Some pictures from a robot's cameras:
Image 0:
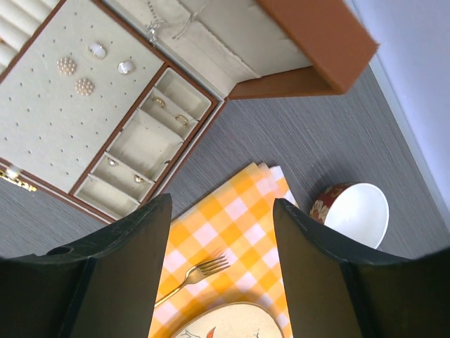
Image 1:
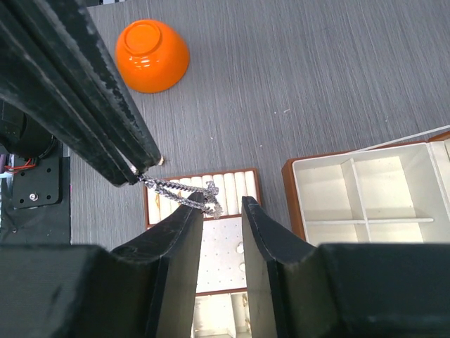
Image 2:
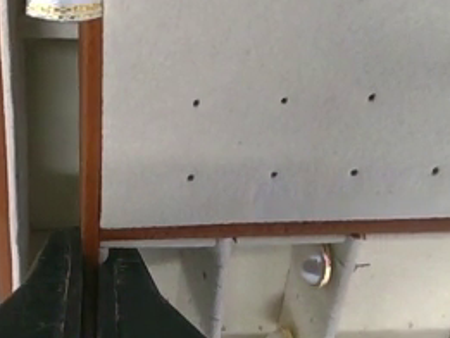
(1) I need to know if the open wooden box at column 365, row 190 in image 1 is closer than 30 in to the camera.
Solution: Yep
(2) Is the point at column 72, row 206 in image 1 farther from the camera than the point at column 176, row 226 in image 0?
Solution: Yep
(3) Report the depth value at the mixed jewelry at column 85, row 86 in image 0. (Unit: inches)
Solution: 9.0 in
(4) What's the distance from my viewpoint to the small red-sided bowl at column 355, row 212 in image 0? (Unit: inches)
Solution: 16.3 in
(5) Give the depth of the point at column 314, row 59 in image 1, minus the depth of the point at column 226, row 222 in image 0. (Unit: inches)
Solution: 2.4 in
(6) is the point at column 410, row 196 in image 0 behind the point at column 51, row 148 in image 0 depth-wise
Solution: Yep
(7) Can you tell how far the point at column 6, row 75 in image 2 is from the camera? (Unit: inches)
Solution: 5.0 in
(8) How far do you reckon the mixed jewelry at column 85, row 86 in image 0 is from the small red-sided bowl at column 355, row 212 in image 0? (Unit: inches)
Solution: 15.3 in
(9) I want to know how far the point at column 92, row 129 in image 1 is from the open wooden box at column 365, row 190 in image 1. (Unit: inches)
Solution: 15.1 in
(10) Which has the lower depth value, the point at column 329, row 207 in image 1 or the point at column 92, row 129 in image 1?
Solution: The point at column 92, row 129 in image 1
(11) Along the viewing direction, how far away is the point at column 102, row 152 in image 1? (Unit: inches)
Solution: 2.6 in
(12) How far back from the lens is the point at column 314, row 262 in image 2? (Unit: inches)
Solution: 5.5 in
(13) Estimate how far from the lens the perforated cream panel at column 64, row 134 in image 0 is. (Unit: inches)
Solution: 9.1 in
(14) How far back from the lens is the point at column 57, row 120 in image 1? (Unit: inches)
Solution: 2.3 in
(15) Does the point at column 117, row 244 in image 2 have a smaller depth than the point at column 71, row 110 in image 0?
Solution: Yep
